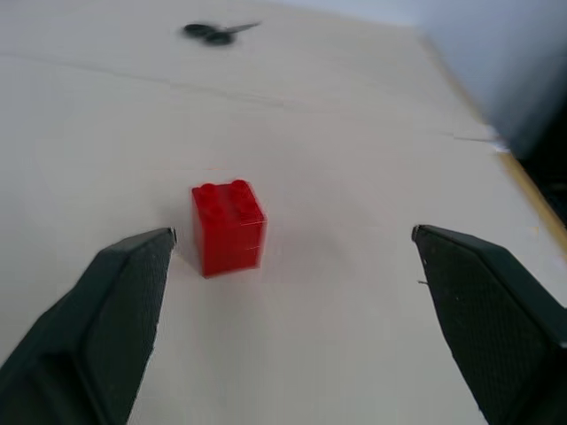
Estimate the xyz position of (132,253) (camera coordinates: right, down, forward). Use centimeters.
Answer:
(-3.1, 0.9, 7.5)

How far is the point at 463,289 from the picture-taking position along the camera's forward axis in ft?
0.251

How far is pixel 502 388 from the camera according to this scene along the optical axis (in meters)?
0.064

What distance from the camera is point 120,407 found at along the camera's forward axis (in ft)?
0.216

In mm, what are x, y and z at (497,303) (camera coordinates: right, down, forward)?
(42, 18, 66)

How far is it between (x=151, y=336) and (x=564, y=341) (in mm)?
81

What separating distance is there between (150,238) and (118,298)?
0.074 feet

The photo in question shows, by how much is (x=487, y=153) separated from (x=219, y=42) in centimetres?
34.3

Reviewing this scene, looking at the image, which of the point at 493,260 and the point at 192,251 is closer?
the point at 493,260

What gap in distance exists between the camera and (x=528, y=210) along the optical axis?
293 millimetres

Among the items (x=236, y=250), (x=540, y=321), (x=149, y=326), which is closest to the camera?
(x=540, y=321)

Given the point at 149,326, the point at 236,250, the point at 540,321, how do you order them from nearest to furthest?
the point at 540,321, the point at 149,326, the point at 236,250

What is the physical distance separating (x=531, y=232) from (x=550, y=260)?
0.031m

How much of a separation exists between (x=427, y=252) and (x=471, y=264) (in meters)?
0.021

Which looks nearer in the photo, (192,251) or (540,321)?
(540,321)

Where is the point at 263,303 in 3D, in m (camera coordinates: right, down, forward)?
(-0.008, 0.048, 0.182)

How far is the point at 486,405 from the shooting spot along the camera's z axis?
0.069 m

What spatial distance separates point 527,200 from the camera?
0.995 feet

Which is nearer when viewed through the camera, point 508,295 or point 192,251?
point 508,295

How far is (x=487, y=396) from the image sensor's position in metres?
0.068

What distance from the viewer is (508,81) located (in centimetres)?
82.9

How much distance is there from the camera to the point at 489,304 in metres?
0.068
